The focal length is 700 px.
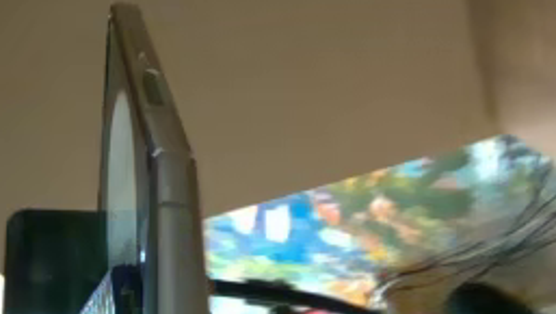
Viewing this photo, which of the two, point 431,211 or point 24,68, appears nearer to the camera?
point 24,68

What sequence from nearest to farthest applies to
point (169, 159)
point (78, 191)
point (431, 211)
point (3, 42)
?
point (169, 159), point (3, 42), point (78, 191), point (431, 211)

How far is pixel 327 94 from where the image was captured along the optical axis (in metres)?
0.78

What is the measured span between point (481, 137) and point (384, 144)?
0.10m

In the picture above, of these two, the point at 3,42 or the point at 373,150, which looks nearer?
the point at 3,42

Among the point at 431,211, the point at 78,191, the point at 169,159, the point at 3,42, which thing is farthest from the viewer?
the point at 431,211

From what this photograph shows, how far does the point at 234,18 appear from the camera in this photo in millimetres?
751

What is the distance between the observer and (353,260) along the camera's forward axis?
2700 millimetres

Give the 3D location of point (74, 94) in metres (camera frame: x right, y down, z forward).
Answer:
(-0.228, -0.070, 0.765)

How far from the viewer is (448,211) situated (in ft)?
8.82

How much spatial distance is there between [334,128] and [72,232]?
0.59 m

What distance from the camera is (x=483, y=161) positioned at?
8.717 ft

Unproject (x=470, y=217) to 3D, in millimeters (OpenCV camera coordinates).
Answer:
(692, 224, 2698)

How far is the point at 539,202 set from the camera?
2.71 metres

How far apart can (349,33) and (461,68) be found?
0.13 m

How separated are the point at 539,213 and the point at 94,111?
2272mm

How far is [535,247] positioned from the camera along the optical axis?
2745 mm

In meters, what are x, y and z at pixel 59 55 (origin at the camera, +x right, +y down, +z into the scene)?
(-0.241, -0.112, 0.750)

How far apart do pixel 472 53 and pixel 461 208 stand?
6.511ft

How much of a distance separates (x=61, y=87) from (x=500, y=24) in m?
0.45

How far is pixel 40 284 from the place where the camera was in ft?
0.69

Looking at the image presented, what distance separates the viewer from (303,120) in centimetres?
79.0

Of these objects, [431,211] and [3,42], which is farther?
[431,211]
